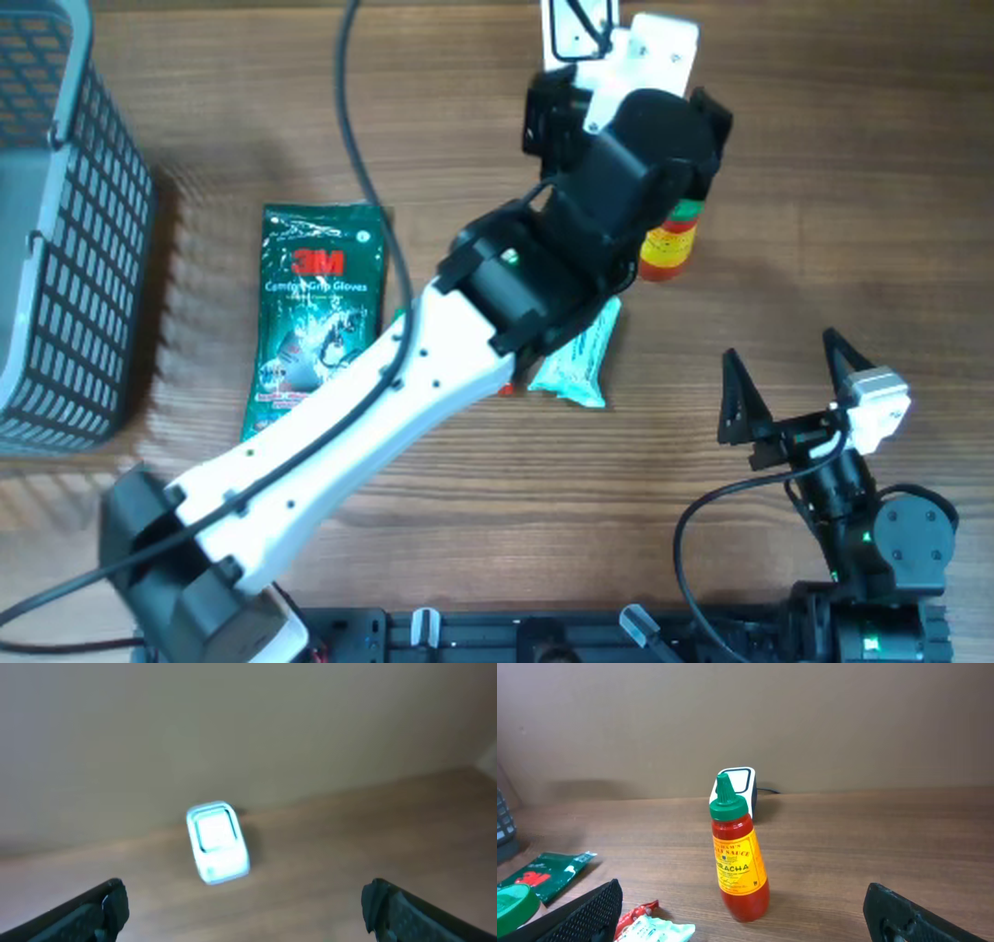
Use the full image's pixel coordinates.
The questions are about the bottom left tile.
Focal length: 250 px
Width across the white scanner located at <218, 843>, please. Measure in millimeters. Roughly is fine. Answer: 94
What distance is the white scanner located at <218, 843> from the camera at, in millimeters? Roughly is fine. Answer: 459
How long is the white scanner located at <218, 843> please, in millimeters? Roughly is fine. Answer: 153
